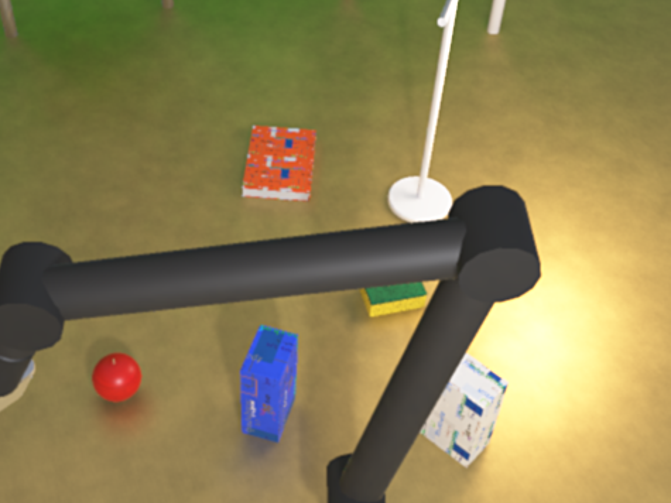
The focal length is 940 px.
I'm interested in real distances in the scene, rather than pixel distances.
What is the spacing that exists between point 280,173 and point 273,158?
0.04 meters

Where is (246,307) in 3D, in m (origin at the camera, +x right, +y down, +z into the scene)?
(-0.157, 0.098, 1.652)

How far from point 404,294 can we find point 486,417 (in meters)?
0.33

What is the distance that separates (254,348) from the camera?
1384 mm

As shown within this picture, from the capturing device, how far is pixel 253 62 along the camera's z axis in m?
2.15

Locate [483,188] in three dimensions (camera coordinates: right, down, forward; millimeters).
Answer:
(141, -60, 895)

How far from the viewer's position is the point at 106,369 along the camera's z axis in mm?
1460

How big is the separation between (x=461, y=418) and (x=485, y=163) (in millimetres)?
714

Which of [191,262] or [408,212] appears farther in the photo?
[408,212]

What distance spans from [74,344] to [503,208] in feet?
3.08

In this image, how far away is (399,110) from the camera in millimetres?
2056

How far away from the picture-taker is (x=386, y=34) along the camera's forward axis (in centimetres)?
225.6

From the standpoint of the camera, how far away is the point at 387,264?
2.893 ft

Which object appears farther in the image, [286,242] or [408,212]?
[408,212]

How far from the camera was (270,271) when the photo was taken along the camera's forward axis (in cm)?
89.5

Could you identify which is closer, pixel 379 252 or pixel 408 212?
pixel 379 252

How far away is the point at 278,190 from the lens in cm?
182.9
